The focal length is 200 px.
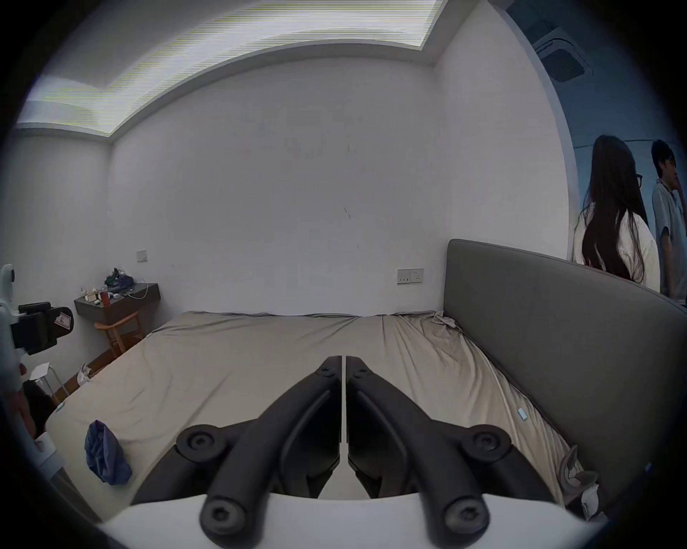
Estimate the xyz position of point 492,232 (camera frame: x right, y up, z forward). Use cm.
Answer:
(73.1, 21.0, 81.5)

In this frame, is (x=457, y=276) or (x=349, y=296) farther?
(x=349, y=296)

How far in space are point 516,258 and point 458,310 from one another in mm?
538

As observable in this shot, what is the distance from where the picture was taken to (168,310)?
131.5 cm

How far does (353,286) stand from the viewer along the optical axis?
4.174 ft

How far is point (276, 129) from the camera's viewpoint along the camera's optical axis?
102.3 centimetres

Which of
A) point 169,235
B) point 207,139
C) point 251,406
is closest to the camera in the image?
point 251,406

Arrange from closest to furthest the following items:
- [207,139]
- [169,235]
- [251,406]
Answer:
[251,406] < [207,139] < [169,235]

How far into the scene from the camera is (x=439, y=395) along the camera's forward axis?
0.597m

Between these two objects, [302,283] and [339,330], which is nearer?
[339,330]

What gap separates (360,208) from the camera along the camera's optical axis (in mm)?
1159

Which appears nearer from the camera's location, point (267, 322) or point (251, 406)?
point (251, 406)

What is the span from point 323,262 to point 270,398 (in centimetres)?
82.0

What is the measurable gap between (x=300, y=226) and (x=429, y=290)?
930 mm

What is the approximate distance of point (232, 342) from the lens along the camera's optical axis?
96.0cm

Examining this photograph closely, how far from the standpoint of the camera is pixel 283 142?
3.436 ft

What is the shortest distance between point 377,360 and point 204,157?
1.637 meters

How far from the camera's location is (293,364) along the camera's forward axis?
821 mm

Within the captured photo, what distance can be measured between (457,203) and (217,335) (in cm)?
167.2

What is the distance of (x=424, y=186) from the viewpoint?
1.123 m

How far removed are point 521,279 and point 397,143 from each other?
1.018m

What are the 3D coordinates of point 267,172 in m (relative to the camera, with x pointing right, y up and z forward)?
(-0.467, 0.628, 1.092)

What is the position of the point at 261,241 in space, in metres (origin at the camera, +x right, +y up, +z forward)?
(-0.511, 0.209, 1.196)
